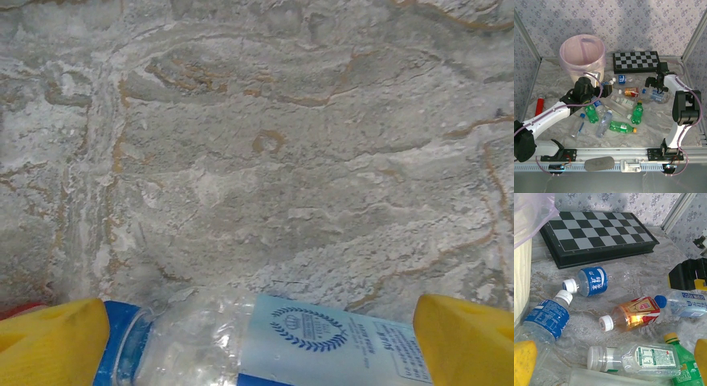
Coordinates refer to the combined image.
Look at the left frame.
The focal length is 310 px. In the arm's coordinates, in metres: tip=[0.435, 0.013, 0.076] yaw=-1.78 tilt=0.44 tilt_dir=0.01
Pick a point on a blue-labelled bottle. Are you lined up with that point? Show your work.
Blue-labelled bottle: pixel (321, 347)
Where the gripper would land: (273, 265)
Offset right in the picture ≈ 0.019 m
Offset up in the picture ≈ -0.017 m
Picture right, in the arm's axes = (cos(yaw), sin(yaw)) = (cos(-1.78), sin(-1.78)) = (-0.208, -0.978)
Picture up, in the arm's axes = (-sin(yaw), cos(yaw)) = (0.978, -0.208)
Move = offset right × picture right + offset up × picture up = 0.019 × (-0.208, -0.978) + (-0.017) × (0.978, -0.208) = (-0.021, -0.015) m
New position = tip + move = (0.435, 0.013) + (-0.021, -0.015) = (0.414, -0.002) m
Length of the move = √((-0.021)² + (-0.015)²) = 0.026 m
Lined up (within 0.02 m)? 0.026 ≥ 0.02, so no
